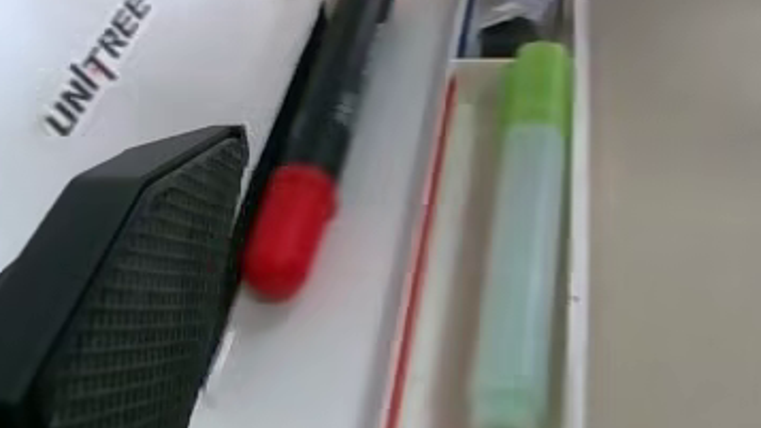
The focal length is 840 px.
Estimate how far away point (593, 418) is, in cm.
18.7
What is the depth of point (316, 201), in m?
0.23
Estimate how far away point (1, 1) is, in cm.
21.1
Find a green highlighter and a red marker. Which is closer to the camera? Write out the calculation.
Green highlighter: at (510, 369), depth ≈ 17.2 cm
Red marker: at (297, 207), depth ≈ 22.1 cm
Depths: 17.2 < 22.1
Answer: green highlighter
